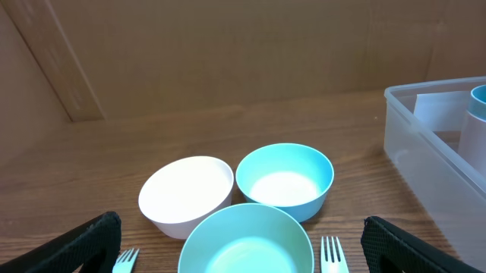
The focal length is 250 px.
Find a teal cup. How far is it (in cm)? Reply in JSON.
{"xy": [248, 239], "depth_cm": 27.3}
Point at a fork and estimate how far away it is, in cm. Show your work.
Pixel: (338, 261)
Endpoints: (320, 254), (343, 254)
Size in pixels = 343 - 320 = 23 px
True size ~ 2.2 cm
Distance from the camera = focal length * true size / size in pixels = 250 * 2.2 / 23 = 23.9 cm
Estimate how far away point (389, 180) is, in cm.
33.2
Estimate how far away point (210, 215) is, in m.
0.26
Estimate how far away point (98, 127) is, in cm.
62.3
